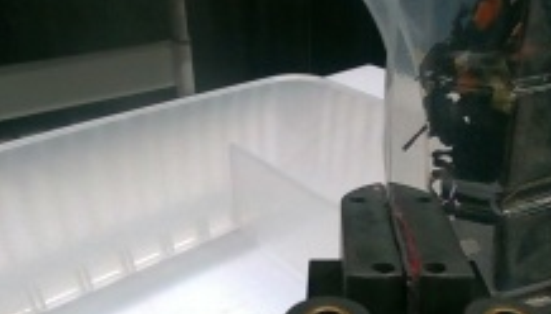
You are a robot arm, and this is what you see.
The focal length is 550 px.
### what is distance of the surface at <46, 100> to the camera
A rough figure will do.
Approximately 170 centimeters.

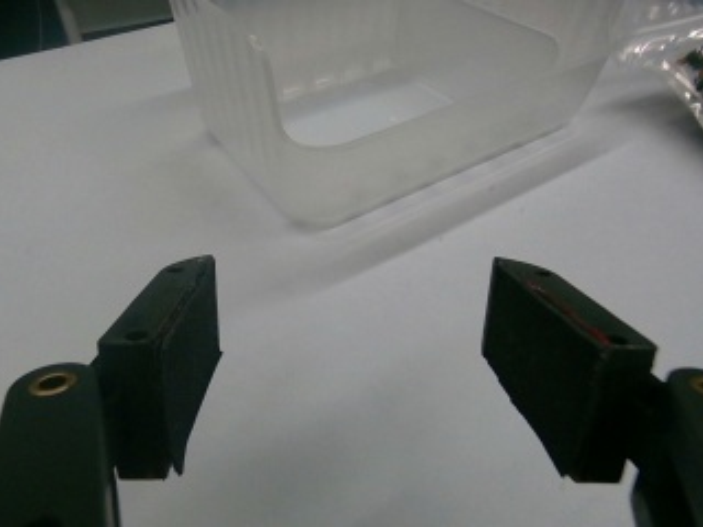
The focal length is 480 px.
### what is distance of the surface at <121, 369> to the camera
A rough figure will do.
Approximately 7 centimeters.

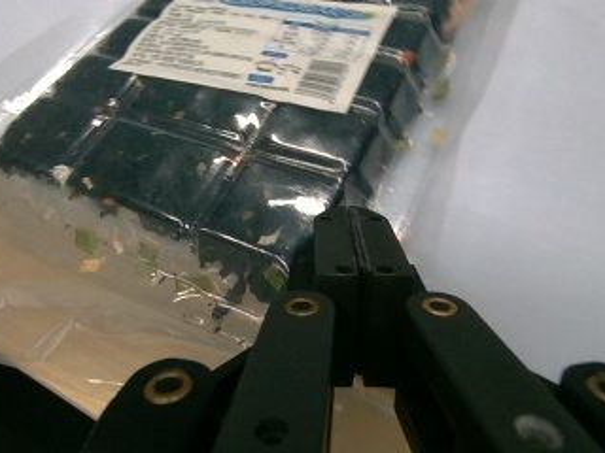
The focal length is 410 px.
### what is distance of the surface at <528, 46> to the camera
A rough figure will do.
Approximately 17 centimeters.

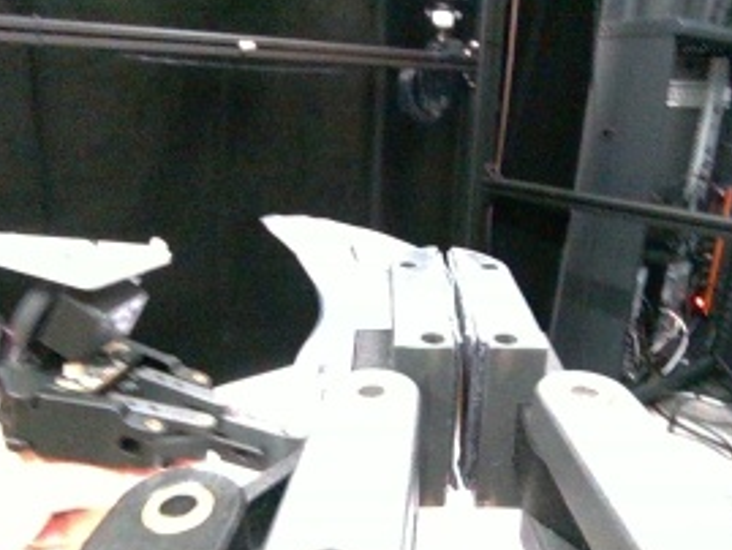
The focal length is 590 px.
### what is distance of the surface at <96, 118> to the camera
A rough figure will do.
Approximately 116 centimeters.

